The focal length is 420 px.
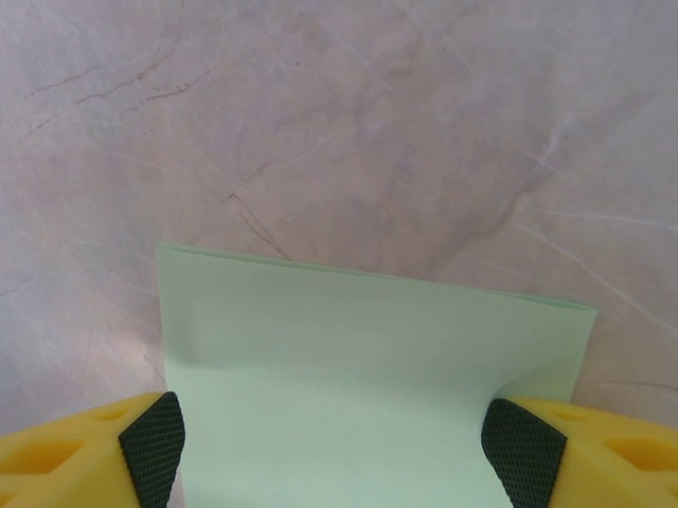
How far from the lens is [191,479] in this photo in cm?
12.4

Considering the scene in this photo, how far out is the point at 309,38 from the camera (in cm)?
7.5

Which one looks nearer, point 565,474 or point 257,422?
point 565,474

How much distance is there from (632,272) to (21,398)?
171mm

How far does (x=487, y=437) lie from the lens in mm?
92

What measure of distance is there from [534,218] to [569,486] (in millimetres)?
45

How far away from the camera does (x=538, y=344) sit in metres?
0.082

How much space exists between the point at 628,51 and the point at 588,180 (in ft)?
0.065

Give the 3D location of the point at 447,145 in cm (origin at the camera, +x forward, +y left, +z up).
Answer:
(7.4, -2.0, 2.0)

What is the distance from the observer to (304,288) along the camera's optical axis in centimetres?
9.2

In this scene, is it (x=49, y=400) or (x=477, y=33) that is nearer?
(x=477, y=33)

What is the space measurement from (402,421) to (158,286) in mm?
67

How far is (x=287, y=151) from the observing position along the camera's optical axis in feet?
0.272

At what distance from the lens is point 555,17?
6.4cm

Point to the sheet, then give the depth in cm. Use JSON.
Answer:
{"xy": [371, 360], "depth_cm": 9.3}

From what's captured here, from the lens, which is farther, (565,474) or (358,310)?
(358,310)

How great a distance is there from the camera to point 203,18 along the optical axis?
79 millimetres

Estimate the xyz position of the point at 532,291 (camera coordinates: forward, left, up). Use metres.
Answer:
(0.079, -0.038, -0.007)
